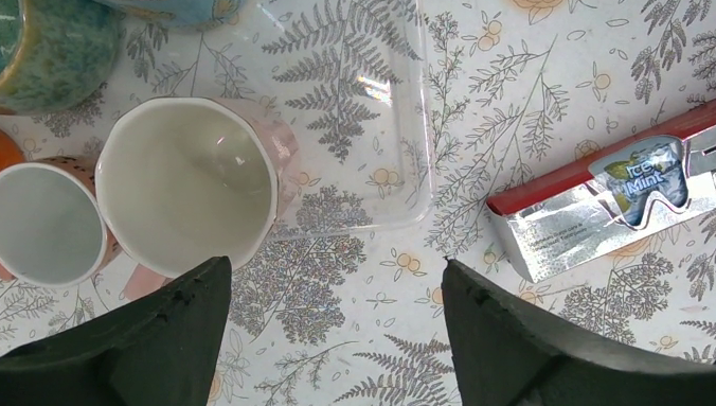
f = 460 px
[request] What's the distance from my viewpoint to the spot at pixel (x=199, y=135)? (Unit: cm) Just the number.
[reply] 30.4
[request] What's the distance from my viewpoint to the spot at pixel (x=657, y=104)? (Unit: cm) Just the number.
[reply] 29.3
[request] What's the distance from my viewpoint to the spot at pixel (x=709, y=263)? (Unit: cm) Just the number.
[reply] 31.4
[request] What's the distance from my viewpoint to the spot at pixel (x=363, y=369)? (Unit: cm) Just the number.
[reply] 34.0
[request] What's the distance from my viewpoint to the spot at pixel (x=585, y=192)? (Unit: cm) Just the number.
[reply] 26.5
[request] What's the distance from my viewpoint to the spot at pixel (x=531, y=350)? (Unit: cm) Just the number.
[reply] 7.9
